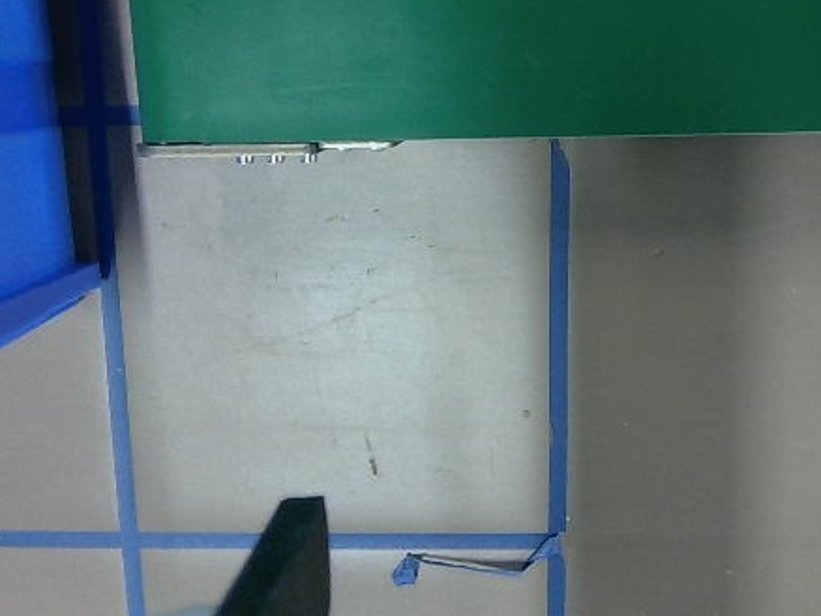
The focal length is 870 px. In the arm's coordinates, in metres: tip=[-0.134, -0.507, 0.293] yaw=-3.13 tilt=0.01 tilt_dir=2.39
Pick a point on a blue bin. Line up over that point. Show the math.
Blue bin: at (6, 272)
Going straight down, the gripper lands at: (559, 245)
Offset right in the image ~ -0.251 m
Offset up in the image ~ 0.004 m
Image right, in the arm's axes = (cos(yaw), sin(yaw)) = (cos(-3.13), sin(-3.13)) = (-1.000, -0.012)
Image up, in the arm's axes = (-sin(yaw), cos(yaw)) = (0.012, -1.000)
Move = offset right * image right + offset up * image up = -0.251 * (-1.000, -0.012) + 0.004 * (0.012, -1.000) = (0.251, -0.001) m
Target = tip + move = (-0.134, -0.507) + (0.251, -0.001) = (0.117, -0.508) m
Distance to move = sqrt(0.251**2 + (-0.001)**2) = 0.251 m
Lined up to begin with (within 0.02 m)? 0.251 >= 0.02, so no
